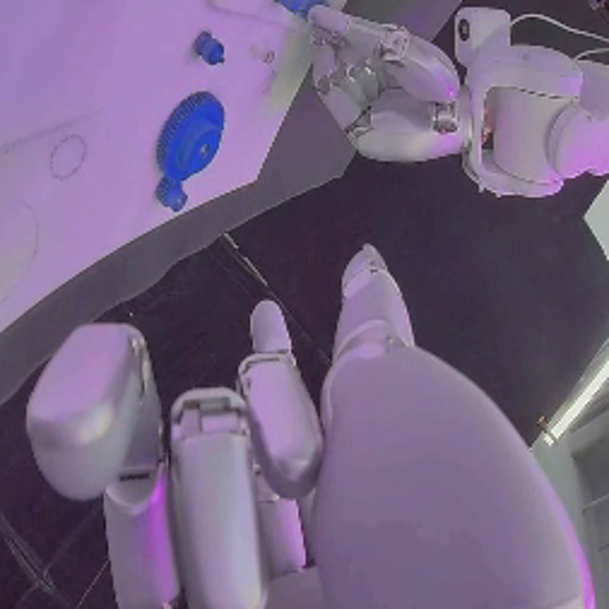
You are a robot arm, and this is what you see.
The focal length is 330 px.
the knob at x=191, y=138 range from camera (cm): 22.8
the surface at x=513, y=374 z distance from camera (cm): 93.9
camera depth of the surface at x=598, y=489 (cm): 193.5
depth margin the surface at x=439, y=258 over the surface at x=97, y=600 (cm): 46.3
